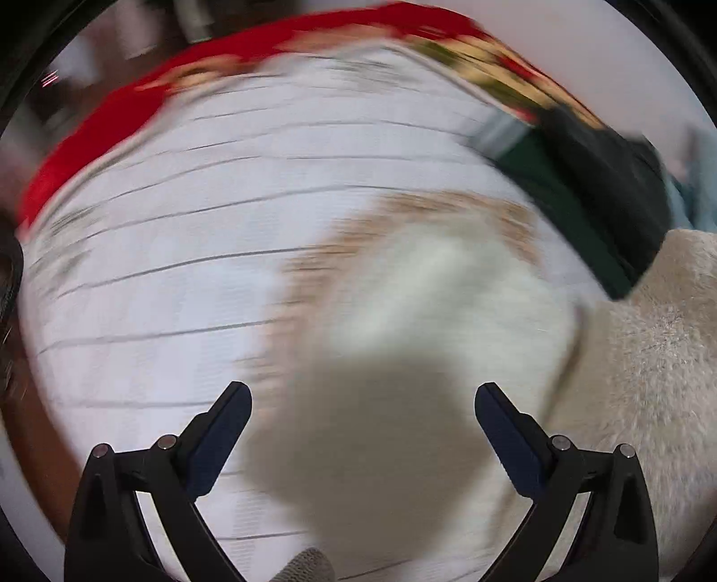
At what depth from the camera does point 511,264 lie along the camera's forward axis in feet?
0.87

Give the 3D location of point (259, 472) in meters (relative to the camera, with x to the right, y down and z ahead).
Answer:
(-0.073, 0.123, 0.160)

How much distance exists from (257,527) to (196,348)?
0.480ft

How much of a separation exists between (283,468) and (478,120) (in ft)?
1.71

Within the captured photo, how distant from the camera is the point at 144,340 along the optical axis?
17.0 cm

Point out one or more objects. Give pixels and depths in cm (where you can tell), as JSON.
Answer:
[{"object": "red patterned blanket", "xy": [90, 130]}, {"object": "white lined sheet", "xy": [179, 250], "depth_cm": 19.7}]

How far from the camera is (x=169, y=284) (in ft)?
0.61

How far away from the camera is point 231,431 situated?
0.09 meters

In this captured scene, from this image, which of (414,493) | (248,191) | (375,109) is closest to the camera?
(414,493)

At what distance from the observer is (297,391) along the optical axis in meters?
0.19

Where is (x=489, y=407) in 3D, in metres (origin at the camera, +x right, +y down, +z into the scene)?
(0.051, 0.042, 0.095)

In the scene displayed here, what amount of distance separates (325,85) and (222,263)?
1.046 ft

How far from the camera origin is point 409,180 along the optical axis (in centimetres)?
27.0

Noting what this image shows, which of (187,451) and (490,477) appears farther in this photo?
(490,477)

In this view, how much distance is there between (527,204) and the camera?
301mm

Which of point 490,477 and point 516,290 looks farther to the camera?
point 516,290

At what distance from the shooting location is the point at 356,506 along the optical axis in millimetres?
165

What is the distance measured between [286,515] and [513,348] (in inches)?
9.80
